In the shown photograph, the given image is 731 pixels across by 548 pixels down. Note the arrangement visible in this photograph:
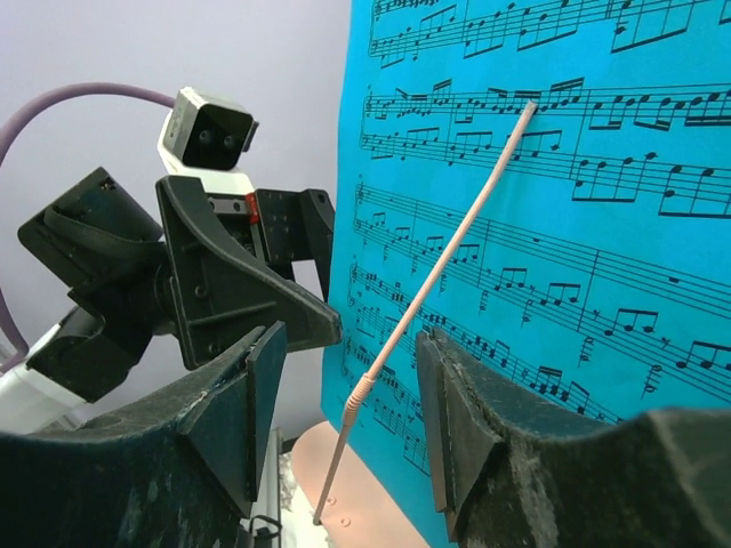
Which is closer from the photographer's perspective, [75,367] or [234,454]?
[234,454]

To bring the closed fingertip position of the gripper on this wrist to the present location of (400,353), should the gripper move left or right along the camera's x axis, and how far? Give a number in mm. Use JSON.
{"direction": "right", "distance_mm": 20}

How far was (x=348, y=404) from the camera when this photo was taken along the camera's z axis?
146 mm

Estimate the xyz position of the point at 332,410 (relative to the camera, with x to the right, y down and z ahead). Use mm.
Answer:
(-21, 76, 256)

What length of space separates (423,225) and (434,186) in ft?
0.053

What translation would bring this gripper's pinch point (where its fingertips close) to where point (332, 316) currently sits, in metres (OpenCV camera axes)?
(-0.010, -0.002, 0.050)

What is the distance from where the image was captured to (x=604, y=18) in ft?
0.360

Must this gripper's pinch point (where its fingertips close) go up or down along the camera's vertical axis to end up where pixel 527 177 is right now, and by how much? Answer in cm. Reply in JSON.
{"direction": "up", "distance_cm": 4.9}

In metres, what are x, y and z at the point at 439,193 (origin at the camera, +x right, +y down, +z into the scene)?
(0.026, -0.031, 0.165)

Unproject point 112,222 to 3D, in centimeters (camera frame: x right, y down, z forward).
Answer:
(-16.3, -3.5, 28.2)

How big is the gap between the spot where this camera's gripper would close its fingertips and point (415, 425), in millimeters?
65

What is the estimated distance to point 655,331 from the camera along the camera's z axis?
0.105m

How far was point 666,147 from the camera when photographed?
0.100 m

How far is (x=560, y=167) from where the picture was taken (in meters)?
0.123

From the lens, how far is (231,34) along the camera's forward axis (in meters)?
0.541

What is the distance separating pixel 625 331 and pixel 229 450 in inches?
3.82

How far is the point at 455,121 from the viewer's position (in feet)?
0.508

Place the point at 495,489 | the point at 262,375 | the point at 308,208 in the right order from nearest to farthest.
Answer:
the point at 495,489 < the point at 262,375 < the point at 308,208

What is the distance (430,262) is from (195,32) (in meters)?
0.518

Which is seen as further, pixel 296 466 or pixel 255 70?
pixel 255 70

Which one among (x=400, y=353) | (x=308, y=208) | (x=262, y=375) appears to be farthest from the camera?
(x=308, y=208)

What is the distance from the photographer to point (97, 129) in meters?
0.563

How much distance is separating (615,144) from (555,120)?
0.063 feet

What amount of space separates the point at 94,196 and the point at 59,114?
0.380 m

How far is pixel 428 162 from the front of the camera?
0.168m

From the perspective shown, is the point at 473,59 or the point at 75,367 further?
the point at 75,367

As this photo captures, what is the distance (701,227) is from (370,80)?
0.145 metres
